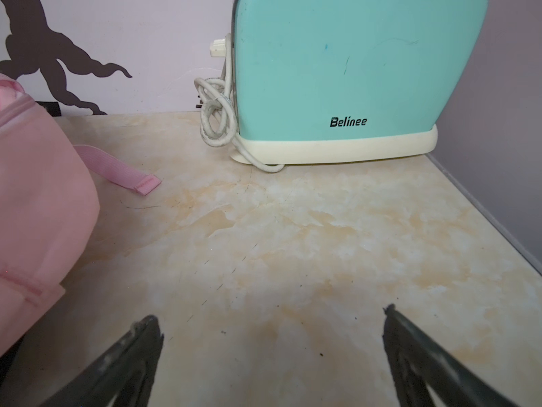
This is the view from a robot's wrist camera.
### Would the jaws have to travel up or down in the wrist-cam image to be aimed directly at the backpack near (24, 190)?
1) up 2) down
1

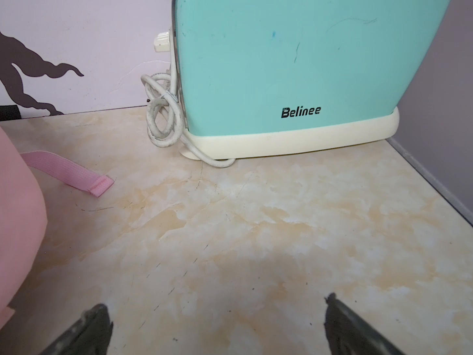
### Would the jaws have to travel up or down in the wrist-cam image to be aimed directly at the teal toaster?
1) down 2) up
2

